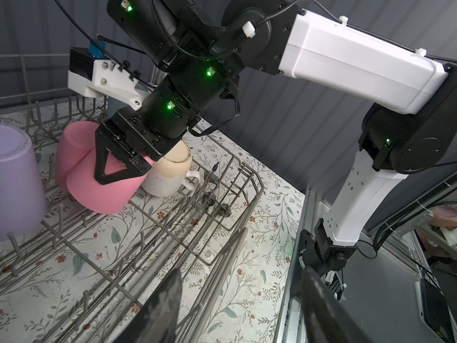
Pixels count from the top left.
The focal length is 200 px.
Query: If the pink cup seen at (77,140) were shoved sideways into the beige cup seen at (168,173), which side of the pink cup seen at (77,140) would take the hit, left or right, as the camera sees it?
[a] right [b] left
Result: [a]
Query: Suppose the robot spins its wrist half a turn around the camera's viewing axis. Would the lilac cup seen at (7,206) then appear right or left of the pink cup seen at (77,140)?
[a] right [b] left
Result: [a]
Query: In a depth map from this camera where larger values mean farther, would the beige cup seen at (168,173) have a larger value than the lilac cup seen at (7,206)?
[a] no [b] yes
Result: [b]
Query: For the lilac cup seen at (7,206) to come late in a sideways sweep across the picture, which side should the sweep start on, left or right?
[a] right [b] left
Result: [a]
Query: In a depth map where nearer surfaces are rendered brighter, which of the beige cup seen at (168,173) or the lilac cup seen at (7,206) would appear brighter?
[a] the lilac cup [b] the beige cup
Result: [a]
